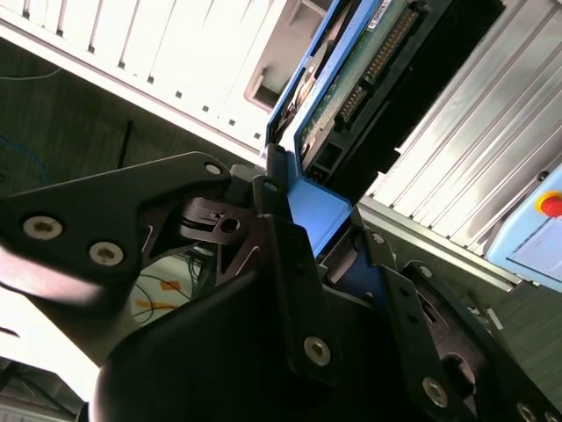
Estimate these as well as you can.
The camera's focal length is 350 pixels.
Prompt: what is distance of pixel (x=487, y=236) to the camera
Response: About 22.6 inches

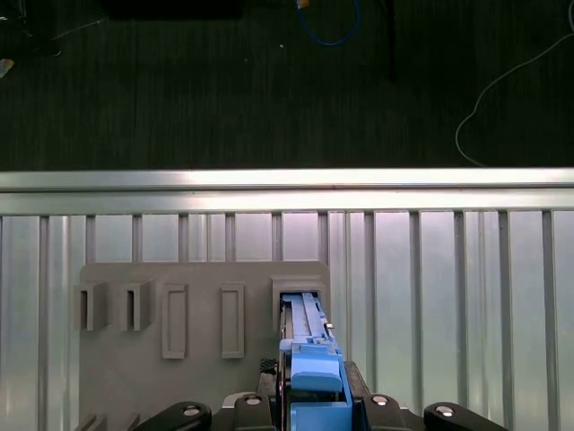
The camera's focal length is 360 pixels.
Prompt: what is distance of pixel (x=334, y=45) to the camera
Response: About 45.1 inches

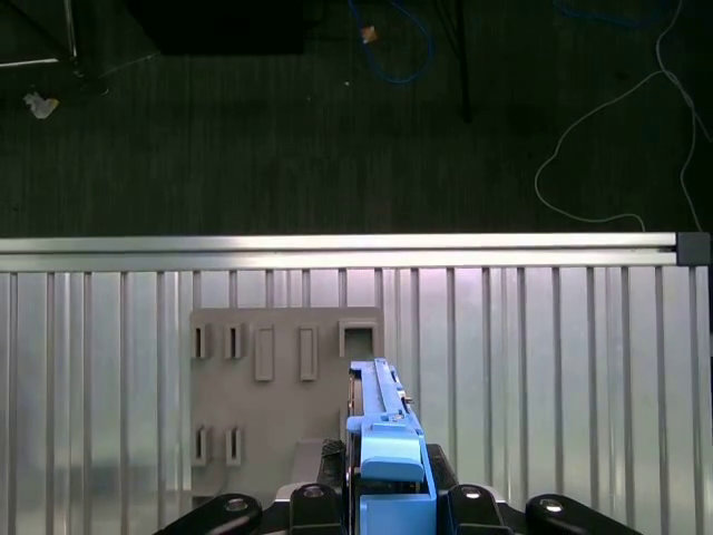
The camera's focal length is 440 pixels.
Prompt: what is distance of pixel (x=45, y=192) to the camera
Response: About 50.3 inches

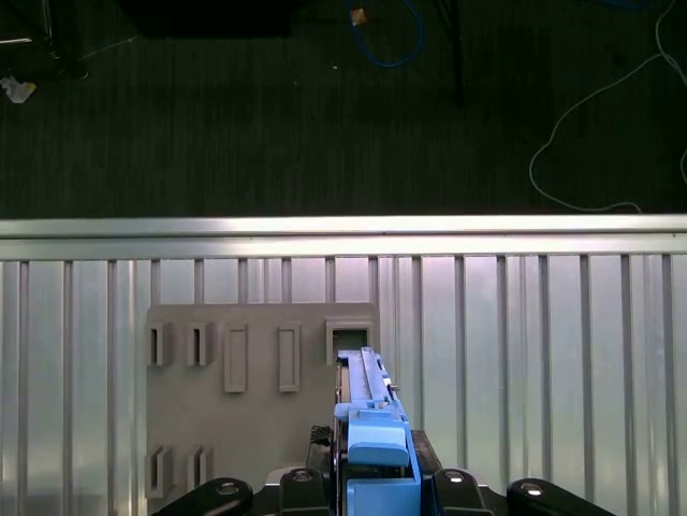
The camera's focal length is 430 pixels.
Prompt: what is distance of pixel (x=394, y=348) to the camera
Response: About 15.3 inches

